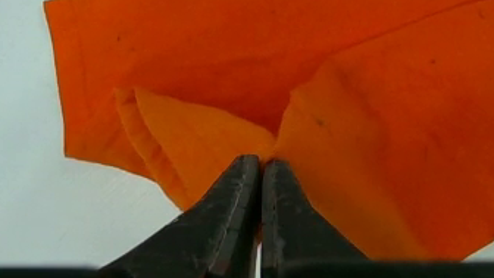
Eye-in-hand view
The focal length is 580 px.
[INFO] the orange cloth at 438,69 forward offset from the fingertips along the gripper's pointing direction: 7.3in
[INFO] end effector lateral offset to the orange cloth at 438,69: Right by 4.3in
